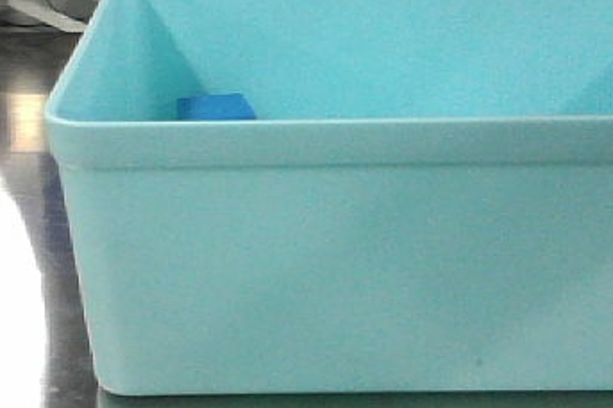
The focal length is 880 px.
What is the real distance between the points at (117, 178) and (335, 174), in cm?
6.3
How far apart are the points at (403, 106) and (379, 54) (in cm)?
3.2
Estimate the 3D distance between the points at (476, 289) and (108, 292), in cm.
11.5
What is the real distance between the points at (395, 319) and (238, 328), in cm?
5.0
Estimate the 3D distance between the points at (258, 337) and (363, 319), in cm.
3.4
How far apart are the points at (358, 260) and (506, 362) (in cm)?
6.4
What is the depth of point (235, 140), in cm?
24.8
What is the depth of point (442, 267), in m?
0.27
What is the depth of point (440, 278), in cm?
27.3
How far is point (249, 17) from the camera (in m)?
0.47
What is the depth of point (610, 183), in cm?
26.0
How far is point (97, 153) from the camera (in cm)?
24.8
